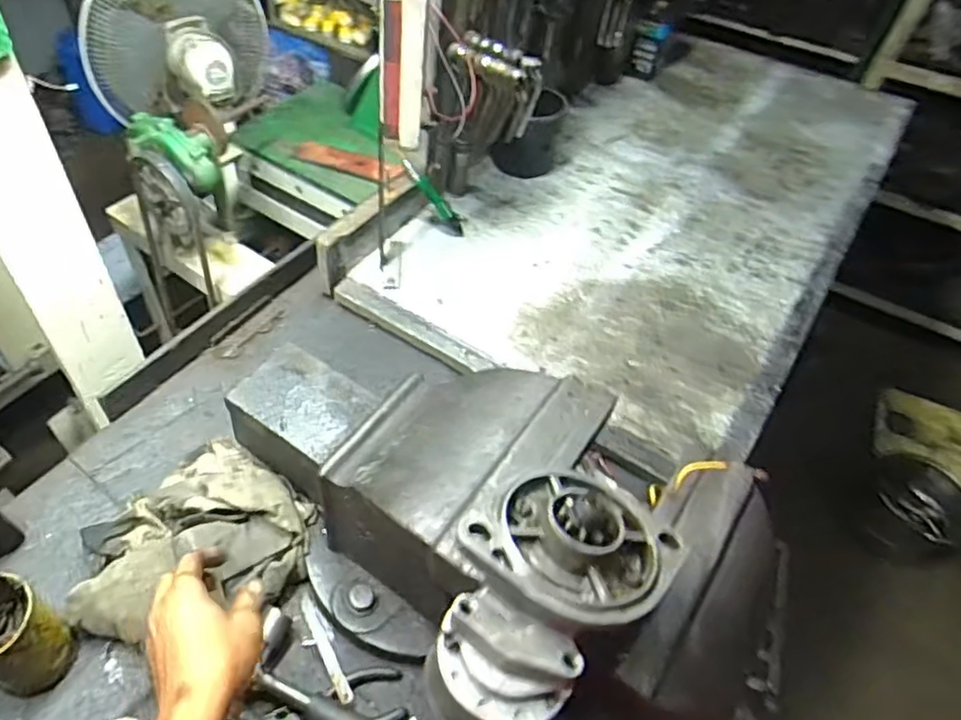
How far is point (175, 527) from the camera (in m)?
0.65
